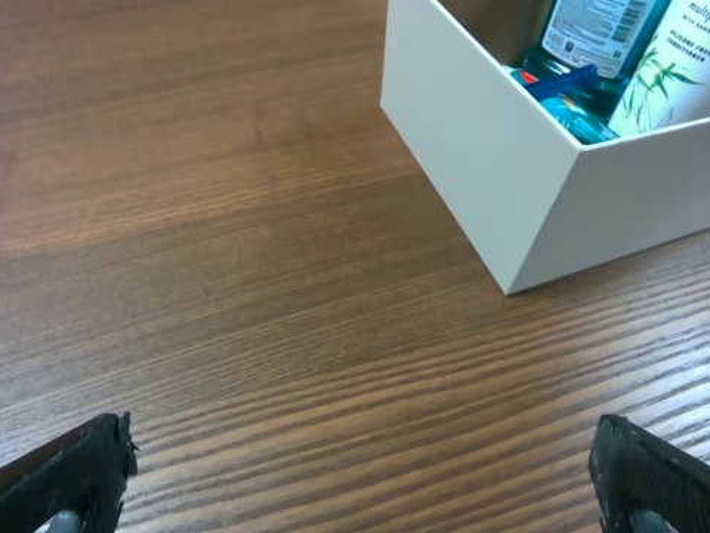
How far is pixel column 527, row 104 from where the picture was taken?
approx. 20.2 centimeters
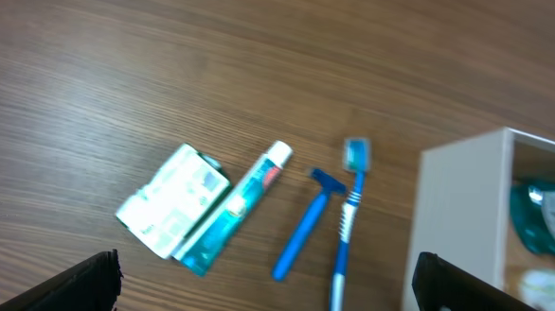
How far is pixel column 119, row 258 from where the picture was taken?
approx. 26.5 centimeters
